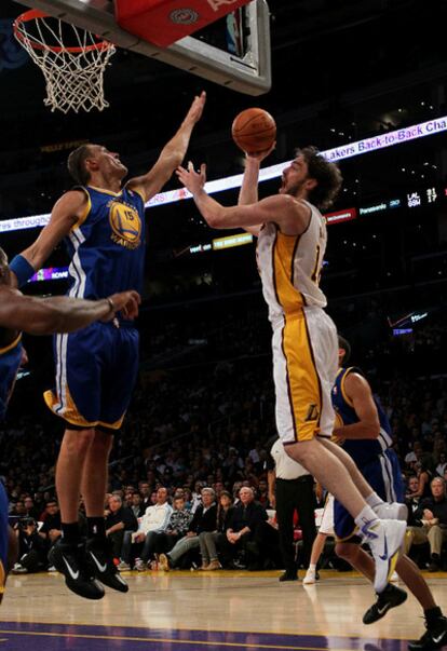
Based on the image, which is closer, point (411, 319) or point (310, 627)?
point (310, 627)

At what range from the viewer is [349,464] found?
4.87 m

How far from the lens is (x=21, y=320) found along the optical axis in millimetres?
3645

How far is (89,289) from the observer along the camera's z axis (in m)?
4.90

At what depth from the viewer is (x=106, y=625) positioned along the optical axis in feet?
22.1

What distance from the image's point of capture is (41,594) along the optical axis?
1056cm

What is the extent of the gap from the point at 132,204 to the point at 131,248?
336 millimetres

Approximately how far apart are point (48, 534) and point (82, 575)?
11.3 meters

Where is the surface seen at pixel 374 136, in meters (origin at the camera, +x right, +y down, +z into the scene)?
(4.15, -5.20, 25.12)

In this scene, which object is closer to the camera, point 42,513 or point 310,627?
point 310,627

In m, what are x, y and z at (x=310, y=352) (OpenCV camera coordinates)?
(0.47, 0.14, 4.90)

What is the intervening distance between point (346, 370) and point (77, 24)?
2.90 metres

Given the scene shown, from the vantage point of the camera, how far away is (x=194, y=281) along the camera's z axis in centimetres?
3550

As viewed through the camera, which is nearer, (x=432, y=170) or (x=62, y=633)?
(x=62, y=633)

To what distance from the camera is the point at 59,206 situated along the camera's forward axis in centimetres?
493

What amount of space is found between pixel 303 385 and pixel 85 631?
9.10 ft

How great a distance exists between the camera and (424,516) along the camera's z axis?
1150cm

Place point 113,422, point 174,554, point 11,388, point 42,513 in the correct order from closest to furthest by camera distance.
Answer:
point 11,388 < point 113,422 < point 174,554 < point 42,513

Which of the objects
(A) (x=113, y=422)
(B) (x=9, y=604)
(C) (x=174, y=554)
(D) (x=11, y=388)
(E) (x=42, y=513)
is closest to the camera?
(D) (x=11, y=388)

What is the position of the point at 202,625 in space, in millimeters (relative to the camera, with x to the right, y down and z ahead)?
(-152, 2162, 6574)

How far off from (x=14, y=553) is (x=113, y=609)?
3.82 metres

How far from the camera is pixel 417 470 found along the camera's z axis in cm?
1370

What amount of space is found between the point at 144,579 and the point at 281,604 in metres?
5.05
